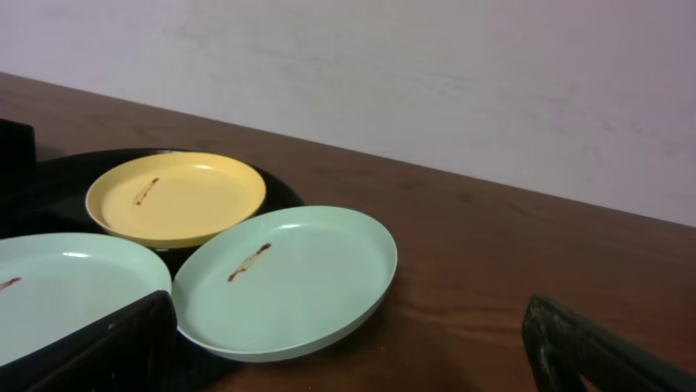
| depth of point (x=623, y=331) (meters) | 0.345 |
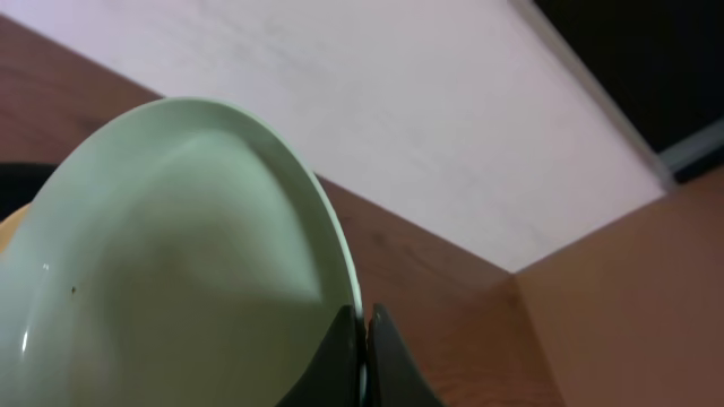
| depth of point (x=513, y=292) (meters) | 0.840 |
